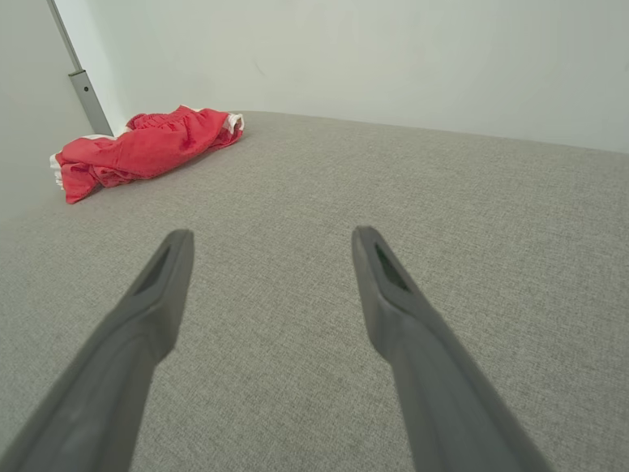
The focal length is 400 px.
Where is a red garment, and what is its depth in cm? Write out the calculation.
Location: (169, 139)
Endpoints: (61, 179), (228, 113)
Apparent span = sqrt((228 - 61)^2 + (179 - 113)^2) = 180 px
True span ≈ 20.1 cm
Distance from the camera = focal length * true span / apparent span = 400 * 20.1 / 180 = 44.7 cm
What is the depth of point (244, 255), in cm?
28.8
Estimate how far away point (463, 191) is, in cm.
30.3
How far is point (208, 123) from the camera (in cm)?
46.9
